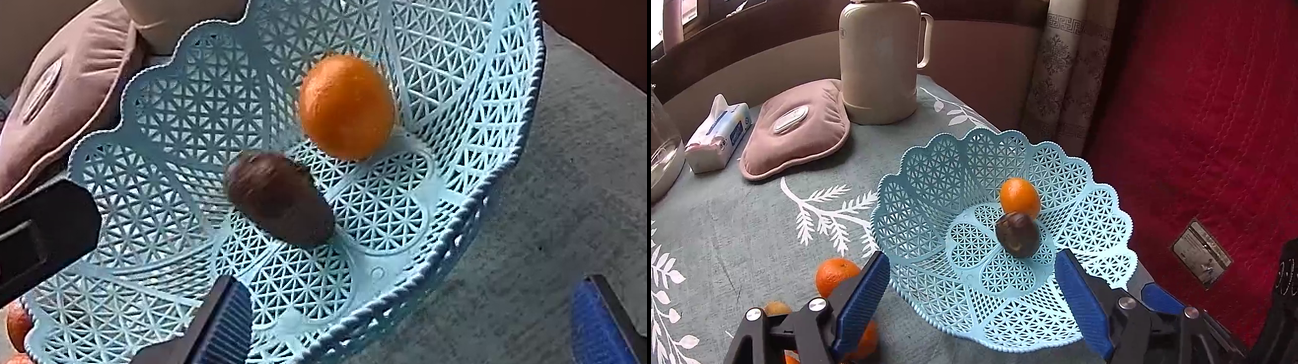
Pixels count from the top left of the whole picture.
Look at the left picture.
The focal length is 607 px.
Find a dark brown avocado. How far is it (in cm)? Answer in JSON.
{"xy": [279, 209], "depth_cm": 20.0}
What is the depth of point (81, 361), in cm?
17.0
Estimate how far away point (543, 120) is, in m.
0.22
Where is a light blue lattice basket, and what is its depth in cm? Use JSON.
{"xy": [177, 129], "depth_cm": 28.3}
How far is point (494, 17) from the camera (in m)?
0.21
